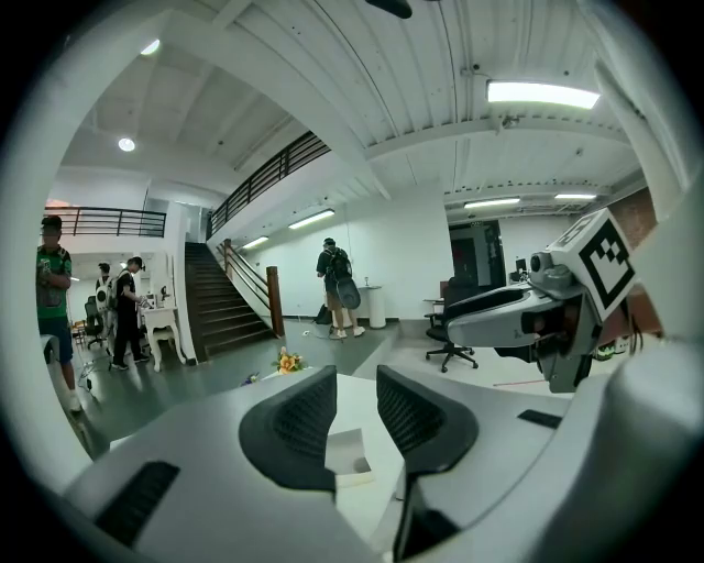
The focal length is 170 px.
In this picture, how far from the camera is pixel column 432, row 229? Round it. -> Approx. 2.7 metres
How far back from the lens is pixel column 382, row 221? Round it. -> Approx. 3.1 metres
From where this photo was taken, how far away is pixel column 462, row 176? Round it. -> Approx. 2.4 metres
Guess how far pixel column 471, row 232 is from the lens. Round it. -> Approx. 4.2 metres
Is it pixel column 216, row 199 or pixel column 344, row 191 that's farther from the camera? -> Pixel column 216, row 199
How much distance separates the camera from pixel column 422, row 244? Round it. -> Approx. 2.8 metres
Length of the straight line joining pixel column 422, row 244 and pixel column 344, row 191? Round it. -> Approx. 1.8 metres
